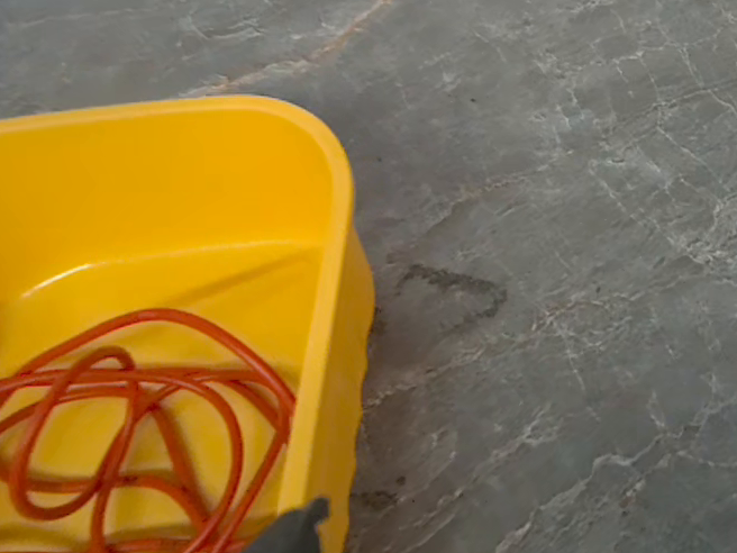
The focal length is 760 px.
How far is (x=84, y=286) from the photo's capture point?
335mm

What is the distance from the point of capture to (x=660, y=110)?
0.301 meters

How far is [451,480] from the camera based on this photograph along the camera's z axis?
25.7 cm

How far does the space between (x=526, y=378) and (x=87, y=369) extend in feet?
0.471

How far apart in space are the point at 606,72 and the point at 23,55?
283 mm

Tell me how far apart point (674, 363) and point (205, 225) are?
7.02 inches

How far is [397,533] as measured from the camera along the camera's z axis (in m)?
0.255

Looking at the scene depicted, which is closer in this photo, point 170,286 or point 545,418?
point 545,418

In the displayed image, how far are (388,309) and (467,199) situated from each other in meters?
0.050

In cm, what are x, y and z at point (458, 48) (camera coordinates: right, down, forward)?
(4.0, -9.9, 35.4)

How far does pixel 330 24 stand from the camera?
0.387 m

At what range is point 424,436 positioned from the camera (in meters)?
0.267

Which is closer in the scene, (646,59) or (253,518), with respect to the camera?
(253,518)

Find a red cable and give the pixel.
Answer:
(101, 488)

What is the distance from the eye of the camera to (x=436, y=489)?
10.10 inches

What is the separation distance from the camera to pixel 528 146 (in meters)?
0.312

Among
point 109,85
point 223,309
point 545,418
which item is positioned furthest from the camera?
point 109,85

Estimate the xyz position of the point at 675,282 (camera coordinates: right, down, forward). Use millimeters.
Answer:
(108, 5, 262)
